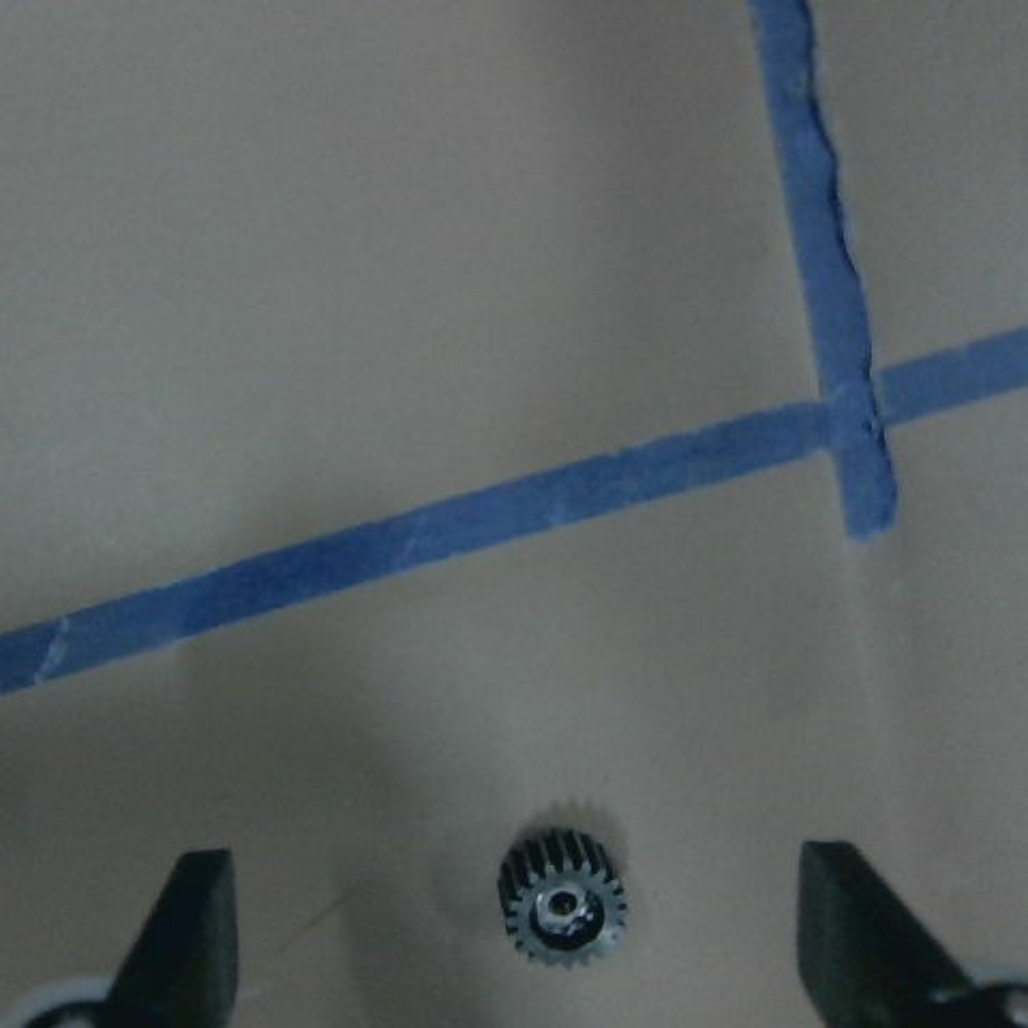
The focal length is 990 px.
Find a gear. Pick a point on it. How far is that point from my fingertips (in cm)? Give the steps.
Where the fingertips would meet: at (511, 874), depth: about 16.0 cm
Gear: at (564, 904), depth: about 17.8 cm
Ahead = object depth - fingertip depth = 17.8 - 16.0 = 1.8 cm
Right of the fingertips: about 1.1 cm
Down from the fingertips: about 1.2 cm
Straight-line distance = sqrt(ahead^2 + right^2 + down^2) = sqrt(1.8^2 + 1.1^2 + 1.2^2) = 2.4 cm
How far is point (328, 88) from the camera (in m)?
0.149
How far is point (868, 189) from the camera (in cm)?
15.8
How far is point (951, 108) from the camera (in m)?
0.156
